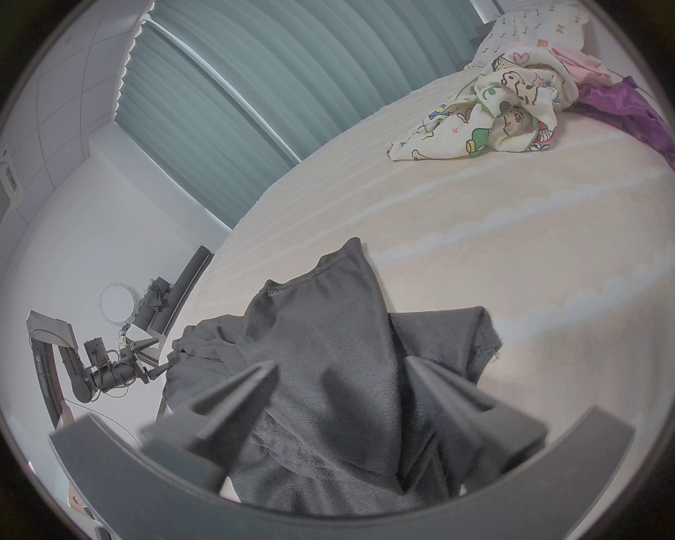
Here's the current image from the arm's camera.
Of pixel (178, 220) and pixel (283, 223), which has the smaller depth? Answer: pixel (283, 223)
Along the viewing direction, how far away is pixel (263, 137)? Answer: 131.8 centimeters
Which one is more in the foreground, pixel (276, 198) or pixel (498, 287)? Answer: pixel (498, 287)
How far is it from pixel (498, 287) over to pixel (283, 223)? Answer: 42.0 centimeters
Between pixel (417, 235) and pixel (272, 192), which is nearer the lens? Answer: pixel (417, 235)
